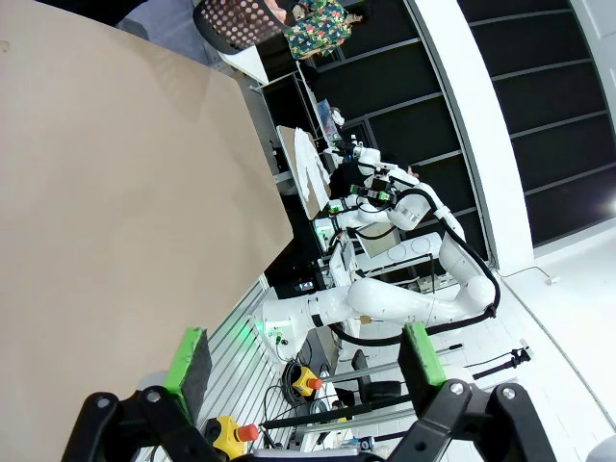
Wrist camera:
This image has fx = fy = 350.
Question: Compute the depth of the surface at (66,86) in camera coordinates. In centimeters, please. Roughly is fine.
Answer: 37

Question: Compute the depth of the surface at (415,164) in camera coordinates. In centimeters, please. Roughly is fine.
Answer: 435

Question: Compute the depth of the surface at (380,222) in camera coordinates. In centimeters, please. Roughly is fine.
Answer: 216

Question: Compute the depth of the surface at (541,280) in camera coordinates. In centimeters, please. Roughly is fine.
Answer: 344

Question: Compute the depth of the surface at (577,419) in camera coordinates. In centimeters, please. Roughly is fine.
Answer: 160

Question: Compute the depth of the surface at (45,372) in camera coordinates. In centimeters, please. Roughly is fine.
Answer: 26

